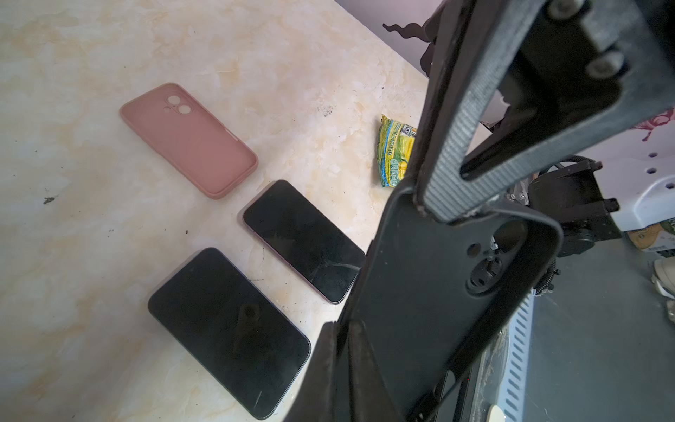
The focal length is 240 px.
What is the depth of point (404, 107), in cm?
44.7
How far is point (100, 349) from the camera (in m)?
0.194
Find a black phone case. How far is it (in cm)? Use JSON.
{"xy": [420, 285], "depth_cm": 10.2}
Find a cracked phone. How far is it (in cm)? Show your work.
Pixel: (303, 241)
Edges: (286, 262), (327, 218)
Apparent size = √((327 − 286)² + (262 − 218)²) = 60 px
Real size ≈ 6.9 cm
Depth = focal length × real size ÷ apparent size = 240 × 6.9 ÷ 60 = 27.6 cm
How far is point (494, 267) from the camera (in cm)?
10.5
